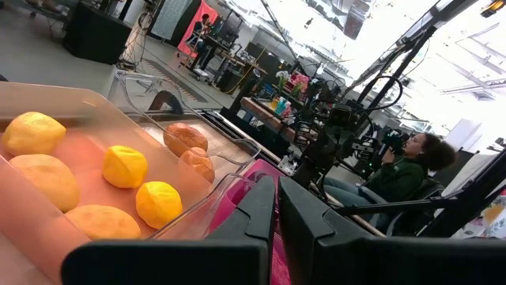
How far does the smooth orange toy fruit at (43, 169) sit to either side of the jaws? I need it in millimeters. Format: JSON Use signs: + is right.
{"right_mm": -203}

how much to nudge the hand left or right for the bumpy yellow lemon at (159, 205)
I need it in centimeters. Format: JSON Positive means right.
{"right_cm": -12.2}

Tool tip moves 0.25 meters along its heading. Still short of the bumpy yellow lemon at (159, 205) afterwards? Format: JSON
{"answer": false}

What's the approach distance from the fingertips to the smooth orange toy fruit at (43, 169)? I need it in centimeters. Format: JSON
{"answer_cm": 11.2}

